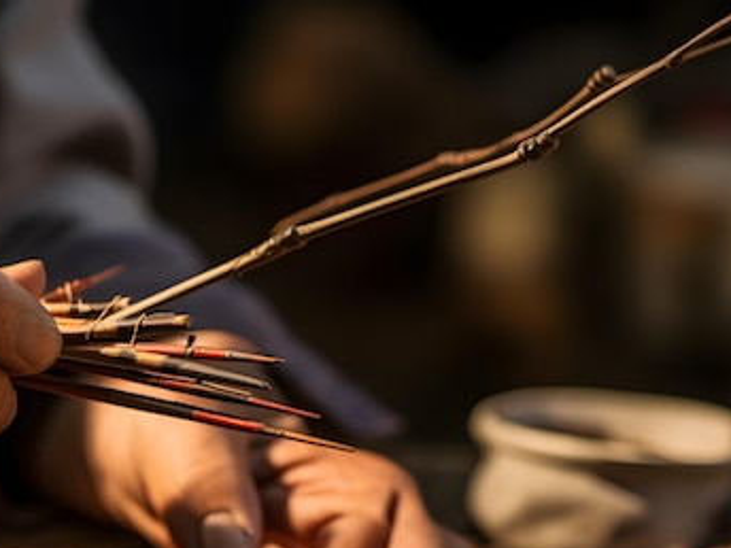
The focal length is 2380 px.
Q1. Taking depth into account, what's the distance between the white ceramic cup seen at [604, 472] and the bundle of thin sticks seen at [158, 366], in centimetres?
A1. The real-world distance between the white ceramic cup seen at [604, 472] and the bundle of thin sticks seen at [158, 366] is approximately 20.9 cm.

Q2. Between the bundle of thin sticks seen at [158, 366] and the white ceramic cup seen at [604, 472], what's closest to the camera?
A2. Checking the bundle of thin sticks seen at [158, 366] against the white ceramic cup seen at [604, 472], the one with less depth is the bundle of thin sticks.

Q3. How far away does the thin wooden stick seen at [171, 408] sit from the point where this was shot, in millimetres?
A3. The range from the camera to the thin wooden stick seen at [171, 408] is 553 mm.

